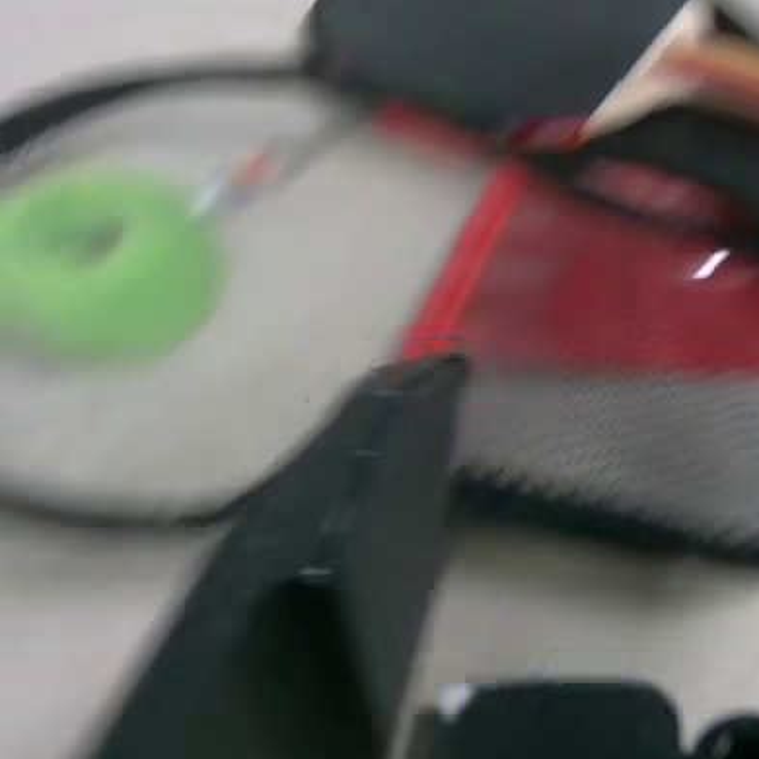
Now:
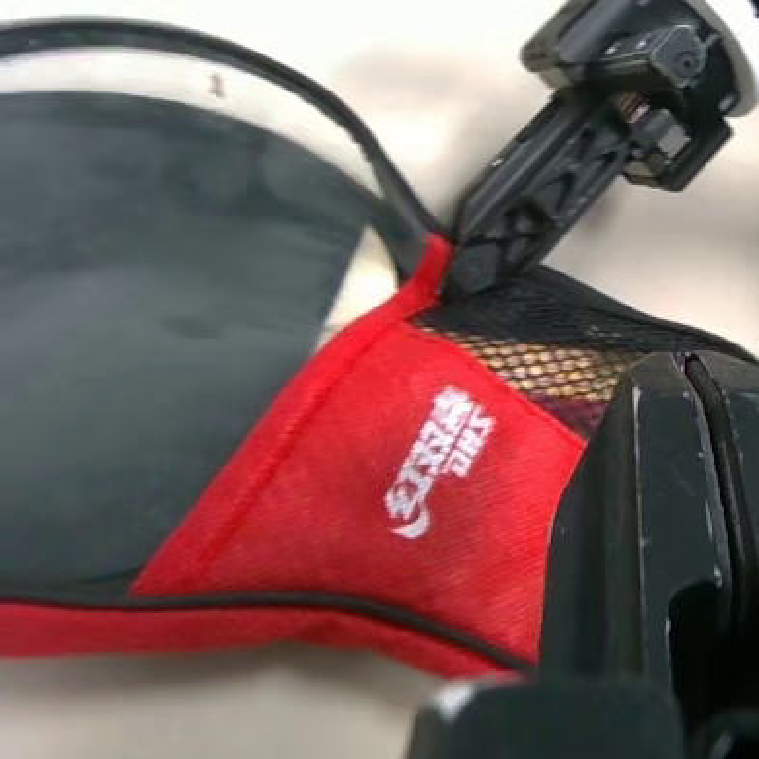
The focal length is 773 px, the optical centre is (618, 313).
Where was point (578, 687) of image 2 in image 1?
on the gripper
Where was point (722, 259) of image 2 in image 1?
out of view
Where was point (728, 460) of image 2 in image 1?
on the gripper
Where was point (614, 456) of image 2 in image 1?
on the gripper
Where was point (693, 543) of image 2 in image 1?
on the gripper
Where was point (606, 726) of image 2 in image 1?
on the gripper
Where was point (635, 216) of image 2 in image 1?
out of view
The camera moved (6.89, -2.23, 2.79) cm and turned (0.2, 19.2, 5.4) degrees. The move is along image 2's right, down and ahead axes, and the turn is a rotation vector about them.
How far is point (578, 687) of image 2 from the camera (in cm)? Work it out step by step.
Match in image 1: it moves with the camera, so can't triangulate
Estimated depth ≈ 5.1 cm
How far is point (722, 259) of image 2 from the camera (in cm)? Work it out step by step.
Match in image 1: out of view, so can't triangulate
Estimated depth ≈ 29.6 cm
